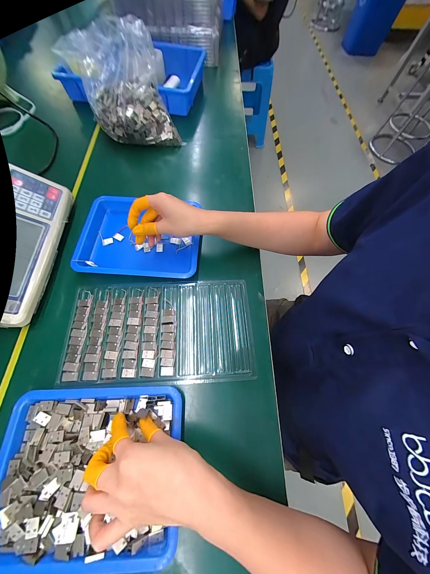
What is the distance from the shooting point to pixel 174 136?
51.1 cm

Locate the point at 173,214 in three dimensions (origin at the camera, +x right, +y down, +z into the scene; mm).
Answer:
(-63, -108, 314)

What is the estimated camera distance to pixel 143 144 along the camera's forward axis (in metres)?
0.508

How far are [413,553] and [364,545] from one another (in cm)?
13.1

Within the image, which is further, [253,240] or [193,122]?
[193,122]

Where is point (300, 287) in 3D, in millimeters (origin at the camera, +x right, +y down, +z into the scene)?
(498, 5, 1210)

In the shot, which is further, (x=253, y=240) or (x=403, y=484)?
(x=253, y=240)

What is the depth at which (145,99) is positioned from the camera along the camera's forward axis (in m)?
0.463

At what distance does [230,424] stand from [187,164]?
56.8 centimetres

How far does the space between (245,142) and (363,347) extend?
0.559m

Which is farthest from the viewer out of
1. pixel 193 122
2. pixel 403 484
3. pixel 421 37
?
pixel 421 37

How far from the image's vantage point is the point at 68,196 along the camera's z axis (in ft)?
1.366

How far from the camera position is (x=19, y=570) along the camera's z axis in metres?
0.214

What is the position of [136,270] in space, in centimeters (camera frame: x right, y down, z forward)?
(-13.5, -2.7, 35.8)

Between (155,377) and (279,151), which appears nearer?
(155,377)

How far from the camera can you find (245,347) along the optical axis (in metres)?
0.333

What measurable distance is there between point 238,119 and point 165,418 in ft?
2.325

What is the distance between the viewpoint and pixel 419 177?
0.200 metres

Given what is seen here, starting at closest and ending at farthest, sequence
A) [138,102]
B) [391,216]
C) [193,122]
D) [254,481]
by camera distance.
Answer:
[391,216], [254,481], [138,102], [193,122]

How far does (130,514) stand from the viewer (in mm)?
195

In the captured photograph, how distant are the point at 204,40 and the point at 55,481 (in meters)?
1.066

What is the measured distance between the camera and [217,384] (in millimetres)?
314

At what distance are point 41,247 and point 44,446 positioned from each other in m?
0.292
